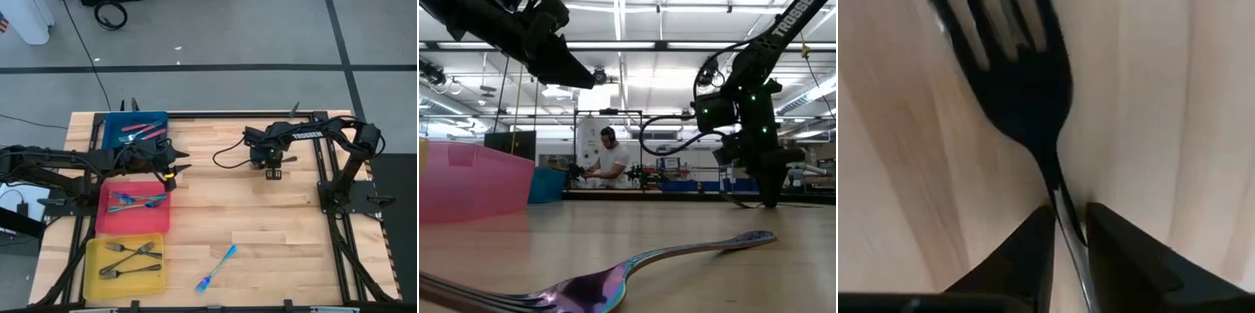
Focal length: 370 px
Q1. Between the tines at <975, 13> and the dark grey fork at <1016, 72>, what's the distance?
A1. 1.6 centimetres

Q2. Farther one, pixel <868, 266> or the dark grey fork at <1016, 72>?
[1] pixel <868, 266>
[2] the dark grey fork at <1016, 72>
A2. 1

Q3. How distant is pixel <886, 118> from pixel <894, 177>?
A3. 1.7 centimetres

